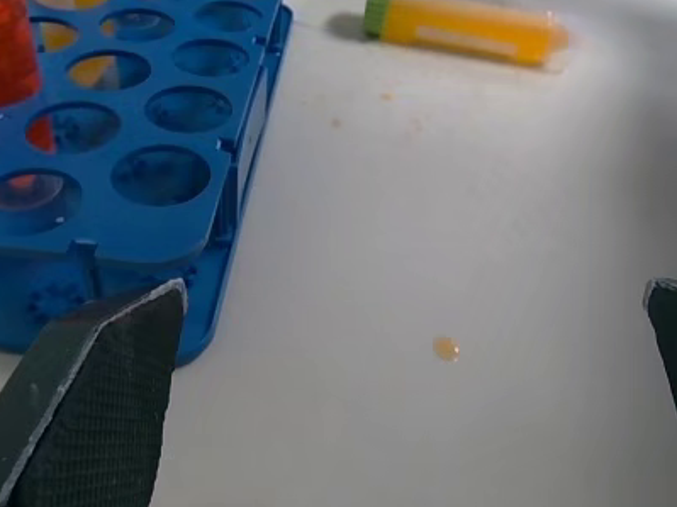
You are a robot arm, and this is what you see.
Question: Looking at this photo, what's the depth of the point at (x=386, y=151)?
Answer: 291 millimetres

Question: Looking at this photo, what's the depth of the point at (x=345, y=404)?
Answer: 195 millimetres

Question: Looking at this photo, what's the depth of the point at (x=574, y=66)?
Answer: 374 millimetres

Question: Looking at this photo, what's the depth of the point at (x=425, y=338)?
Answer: 217 millimetres

